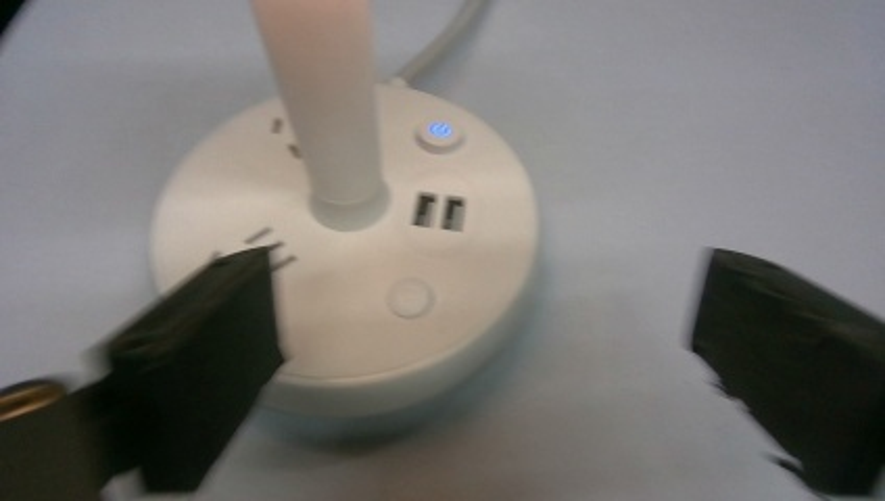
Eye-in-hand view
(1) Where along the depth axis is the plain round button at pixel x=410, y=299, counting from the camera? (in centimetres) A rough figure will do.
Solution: 12 centimetres
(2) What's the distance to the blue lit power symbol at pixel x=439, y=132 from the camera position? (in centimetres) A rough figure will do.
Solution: 15 centimetres
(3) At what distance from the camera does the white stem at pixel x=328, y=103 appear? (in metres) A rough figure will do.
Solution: 0.10 metres
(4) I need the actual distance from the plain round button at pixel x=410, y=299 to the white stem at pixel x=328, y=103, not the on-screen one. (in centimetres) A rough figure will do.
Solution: 5 centimetres
